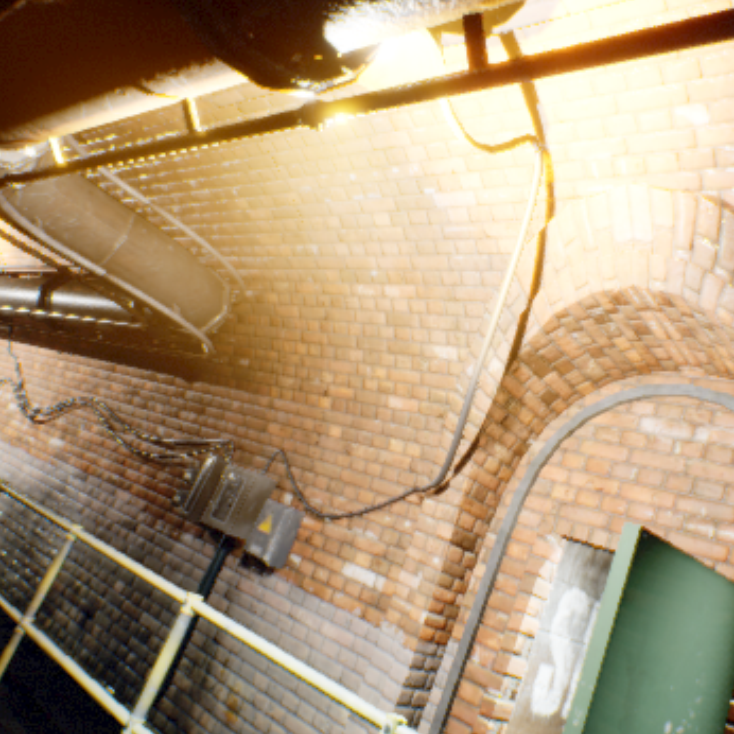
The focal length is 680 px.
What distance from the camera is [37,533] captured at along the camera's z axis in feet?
24.5

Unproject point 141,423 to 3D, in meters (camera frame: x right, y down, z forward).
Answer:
(-2.10, 0.53, 7.00)

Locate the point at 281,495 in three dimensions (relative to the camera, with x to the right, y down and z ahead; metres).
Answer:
(-0.59, 0.94, 5.18)

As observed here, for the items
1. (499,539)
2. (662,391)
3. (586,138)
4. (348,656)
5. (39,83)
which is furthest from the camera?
(348,656)

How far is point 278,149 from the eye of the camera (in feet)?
14.7

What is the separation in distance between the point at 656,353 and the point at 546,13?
6.10 ft

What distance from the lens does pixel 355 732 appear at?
3789mm

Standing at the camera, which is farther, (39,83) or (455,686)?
(455,686)

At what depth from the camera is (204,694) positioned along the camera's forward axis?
486 cm

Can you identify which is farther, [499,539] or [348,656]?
[348,656]

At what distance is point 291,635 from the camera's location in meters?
4.56

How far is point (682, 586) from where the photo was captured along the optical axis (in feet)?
8.39

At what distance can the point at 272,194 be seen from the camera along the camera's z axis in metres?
4.87

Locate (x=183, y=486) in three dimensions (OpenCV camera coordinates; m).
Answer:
(-1.49, 1.00, 6.10)

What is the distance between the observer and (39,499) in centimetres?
778

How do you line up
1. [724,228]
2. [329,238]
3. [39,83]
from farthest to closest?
[329,238] → [724,228] → [39,83]

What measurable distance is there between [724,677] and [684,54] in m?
2.59

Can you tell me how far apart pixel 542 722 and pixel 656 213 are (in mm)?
3447

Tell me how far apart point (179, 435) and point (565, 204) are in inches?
172

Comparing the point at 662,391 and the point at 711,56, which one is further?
the point at 662,391

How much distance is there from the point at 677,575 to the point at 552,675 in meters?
2.29

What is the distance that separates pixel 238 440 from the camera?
5792mm

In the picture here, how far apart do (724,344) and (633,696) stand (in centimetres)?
162
